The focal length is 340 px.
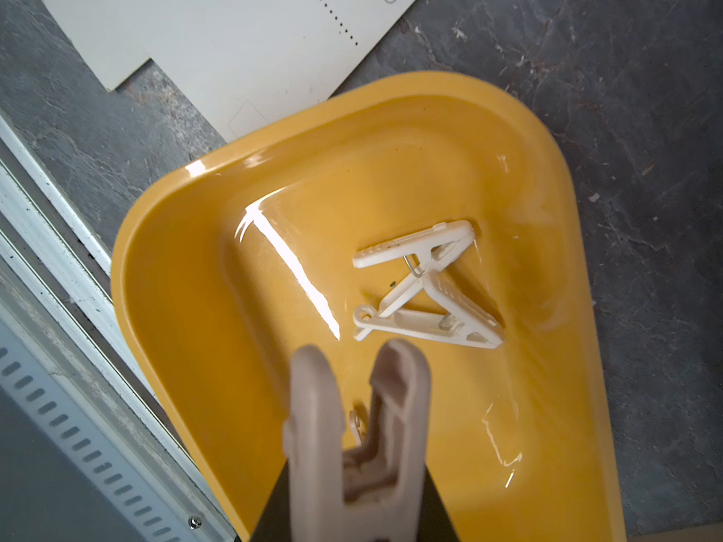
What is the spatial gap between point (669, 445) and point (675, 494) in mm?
39

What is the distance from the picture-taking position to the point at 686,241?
0.589 ft

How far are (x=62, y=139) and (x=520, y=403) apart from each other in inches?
11.27

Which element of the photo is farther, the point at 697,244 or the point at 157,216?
the point at 697,244

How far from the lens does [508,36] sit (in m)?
0.153

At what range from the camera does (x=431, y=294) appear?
6.87 inches

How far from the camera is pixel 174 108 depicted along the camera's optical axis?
0.166 meters

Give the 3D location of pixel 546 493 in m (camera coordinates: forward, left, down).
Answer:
(0.200, -0.105, 0.118)

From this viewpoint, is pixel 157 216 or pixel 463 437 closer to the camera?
pixel 157 216

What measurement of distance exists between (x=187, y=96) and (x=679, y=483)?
359 millimetres

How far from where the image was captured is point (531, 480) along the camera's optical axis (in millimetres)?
211

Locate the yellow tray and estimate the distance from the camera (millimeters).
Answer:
(159, 271), 137 millimeters

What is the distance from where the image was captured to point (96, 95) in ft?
0.540

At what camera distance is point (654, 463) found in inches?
8.84

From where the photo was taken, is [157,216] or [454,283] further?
[454,283]

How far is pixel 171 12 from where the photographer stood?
0.497 ft

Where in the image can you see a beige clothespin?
(356, 426)

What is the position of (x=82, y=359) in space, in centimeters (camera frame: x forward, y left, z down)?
(21.2, 18.0, 5.3)

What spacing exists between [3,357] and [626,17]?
1.262 feet
